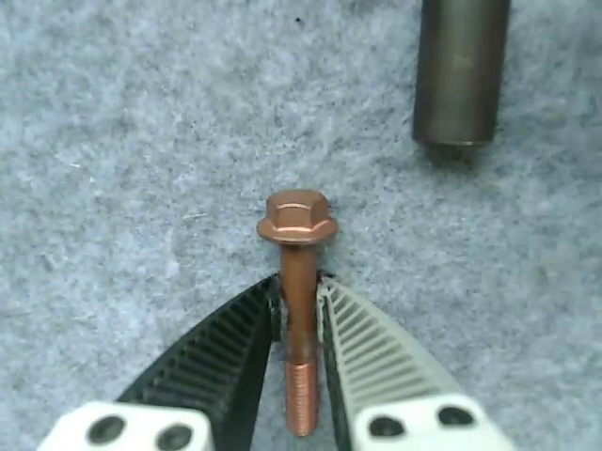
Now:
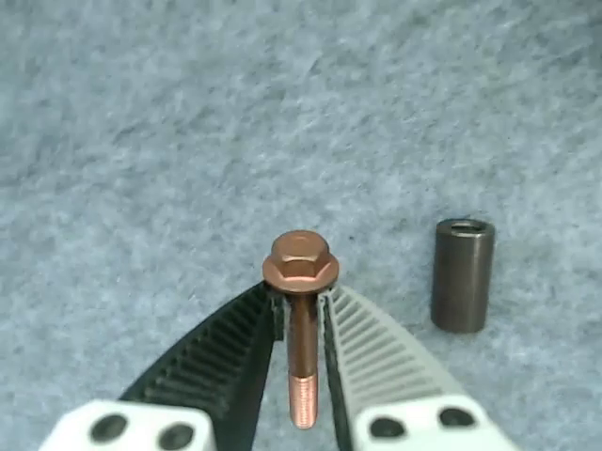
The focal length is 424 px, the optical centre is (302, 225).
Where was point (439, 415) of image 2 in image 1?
on the gripper
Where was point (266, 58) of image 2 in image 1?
out of view
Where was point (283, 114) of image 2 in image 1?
out of view
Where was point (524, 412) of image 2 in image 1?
[549, 325]
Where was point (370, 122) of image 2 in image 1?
out of view
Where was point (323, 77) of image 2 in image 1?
out of view
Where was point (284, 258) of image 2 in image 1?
moved
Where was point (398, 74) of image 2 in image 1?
out of view
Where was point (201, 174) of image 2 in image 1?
out of view
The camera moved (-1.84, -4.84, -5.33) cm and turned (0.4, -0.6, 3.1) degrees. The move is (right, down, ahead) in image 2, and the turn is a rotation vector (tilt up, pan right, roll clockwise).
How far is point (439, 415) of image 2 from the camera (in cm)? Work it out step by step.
Match in image 1: it moves with the camera, so can't triangulate
Depth ≈ 7.5 cm
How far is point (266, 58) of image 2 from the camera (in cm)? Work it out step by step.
Match in image 1: out of view, so can't triangulate
Depth ≈ 13.8 cm
